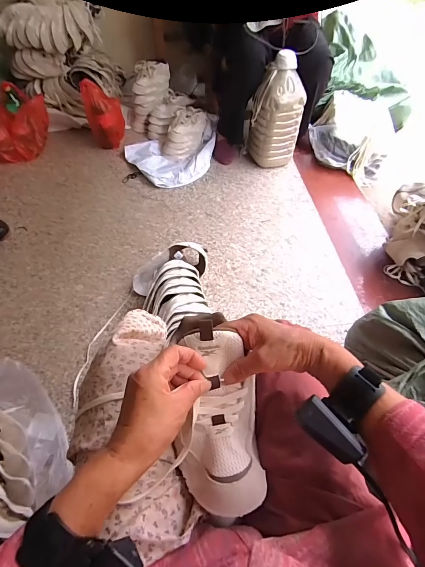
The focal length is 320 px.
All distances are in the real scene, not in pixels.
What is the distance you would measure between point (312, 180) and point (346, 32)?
2.886 ft

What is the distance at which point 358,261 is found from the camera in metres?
1.097

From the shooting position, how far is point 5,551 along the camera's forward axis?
0.249 m

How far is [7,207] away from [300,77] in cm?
121.4

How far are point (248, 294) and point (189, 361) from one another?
2.196 ft

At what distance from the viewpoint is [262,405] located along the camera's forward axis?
42.3 centimetres

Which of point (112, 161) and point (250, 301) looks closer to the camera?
point (250, 301)

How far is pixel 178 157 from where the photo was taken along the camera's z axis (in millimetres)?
1464

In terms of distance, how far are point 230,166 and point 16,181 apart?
35.80 inches

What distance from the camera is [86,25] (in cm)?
143.2

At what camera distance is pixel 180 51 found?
1.718m

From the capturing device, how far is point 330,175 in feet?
4.700

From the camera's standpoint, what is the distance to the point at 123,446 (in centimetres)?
28.8

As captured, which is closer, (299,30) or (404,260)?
(404,260)

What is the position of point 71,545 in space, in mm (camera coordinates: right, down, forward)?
(-111, 208, 256)

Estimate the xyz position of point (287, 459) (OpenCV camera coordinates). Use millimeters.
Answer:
(88, 205, 377)

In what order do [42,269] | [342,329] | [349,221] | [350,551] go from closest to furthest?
[350,551]
[342,329]
[42,269]
[349,221]

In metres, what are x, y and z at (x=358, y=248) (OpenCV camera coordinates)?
(0.515, -0.124, 1.143)

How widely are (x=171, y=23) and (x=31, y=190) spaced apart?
109.7 cm

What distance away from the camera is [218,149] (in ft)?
4.806

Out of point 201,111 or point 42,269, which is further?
point 201,111

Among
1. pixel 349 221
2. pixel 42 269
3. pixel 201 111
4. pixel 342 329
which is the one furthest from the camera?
pixel 201 111

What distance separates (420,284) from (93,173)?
1321mm
